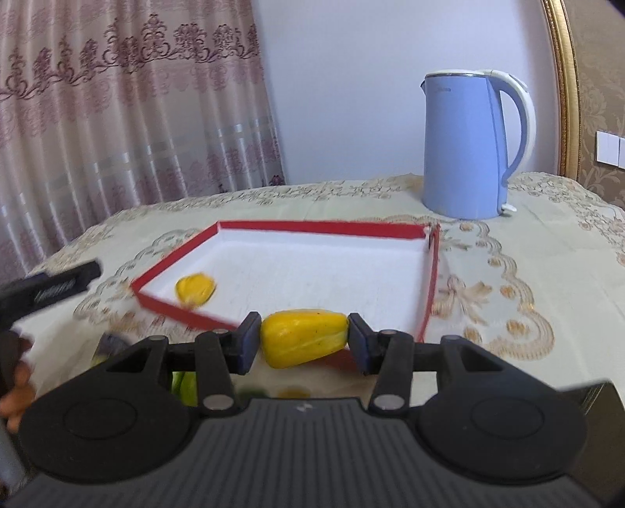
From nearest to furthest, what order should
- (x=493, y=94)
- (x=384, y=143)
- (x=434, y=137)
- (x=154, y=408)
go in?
(x=154, y=408)
(x=493, y=94)
(x=434, y=137)
(x=384, y=143)

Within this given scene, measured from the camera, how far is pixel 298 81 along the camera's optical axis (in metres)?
1.157

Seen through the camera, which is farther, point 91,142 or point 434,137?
point 91,142

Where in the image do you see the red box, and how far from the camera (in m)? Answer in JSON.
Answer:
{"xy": [320, 226], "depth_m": 0.371}

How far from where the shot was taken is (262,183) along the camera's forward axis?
1405 mm

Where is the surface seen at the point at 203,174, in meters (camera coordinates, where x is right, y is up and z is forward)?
(-0.413, 0.304, 1.130)

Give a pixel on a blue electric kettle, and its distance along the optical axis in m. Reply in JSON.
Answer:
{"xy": [468, 145], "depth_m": 0.357}

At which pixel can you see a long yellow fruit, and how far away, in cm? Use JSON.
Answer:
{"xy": [305, 336], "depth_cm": 12.2}

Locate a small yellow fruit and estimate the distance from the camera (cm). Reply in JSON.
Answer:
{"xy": [194, 287], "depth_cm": 29.9}

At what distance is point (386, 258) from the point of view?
0.325m

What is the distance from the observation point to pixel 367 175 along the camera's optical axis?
1193mm

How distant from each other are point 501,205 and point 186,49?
121.6 centimetres

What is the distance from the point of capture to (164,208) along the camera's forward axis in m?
0.719

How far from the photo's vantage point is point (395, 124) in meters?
1.017

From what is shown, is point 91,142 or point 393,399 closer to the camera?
point 393,399

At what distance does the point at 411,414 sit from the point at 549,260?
349 millimetres

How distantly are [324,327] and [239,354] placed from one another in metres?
0.044

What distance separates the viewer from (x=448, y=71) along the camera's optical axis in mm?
332

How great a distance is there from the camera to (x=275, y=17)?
1033 mm

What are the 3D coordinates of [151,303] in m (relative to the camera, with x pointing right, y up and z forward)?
(-0.168, -0.062, 0.288)

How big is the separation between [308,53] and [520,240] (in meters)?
1.142
